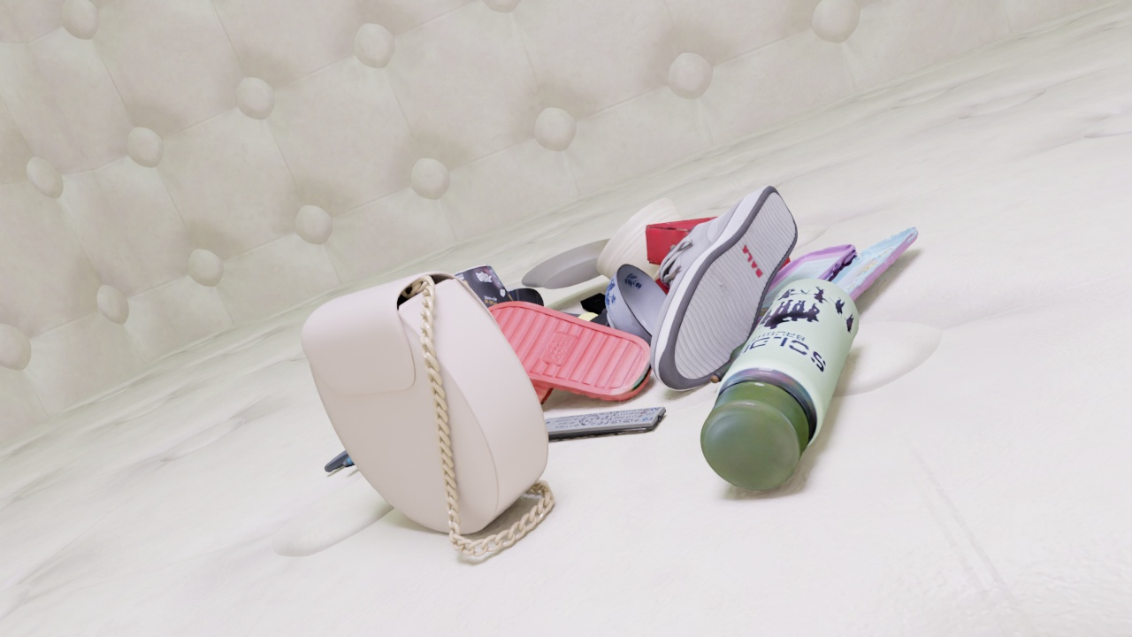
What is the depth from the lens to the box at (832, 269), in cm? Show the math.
Edge pixels: (760, 315), (916, 230)
True size across the line of sight ≈ 18.9 cm
Size in pixels = √((916 − 760)² + (315 − 230)²) = 178 px
Focal length ≈ 810 px
Distance = focal length × true size / size in pixels = 810 × 18.9 / 178 = 86.0 cm
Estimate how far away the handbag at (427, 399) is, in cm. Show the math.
Edge pixels: (368, 288), (499, 552)
True size across the line of sight ≈ 23.7 cm
Size in pixels = √((499 − 368)² + (552 − 288)²) = 295 px
Distance = focal length × true size / size in pixels = 810 × 23.7 / 295 = 65.1 cm
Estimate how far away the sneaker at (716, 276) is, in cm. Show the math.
Edge pixels: (769, 185), (667, 387)
True size across the line of sight ≈ 23.1 cm
Size in pixels = √((769 − 667)² + (387 − 185)²) = 226 px
Distance = focal length × true size / size in pixels = 810 × 23.1 / 226 = 82.8 cm
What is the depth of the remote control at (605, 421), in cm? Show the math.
Edge pixels: (546, 428), (664, 416)
True size across the line of sight ≈ 10.9 cm
Size in pixels = √((664 − 546)² + (428 − 416)²) = 119 px
Distance = focal length × true size / size in pixels = 810 × 10.9 / 119 = 74.2 cm
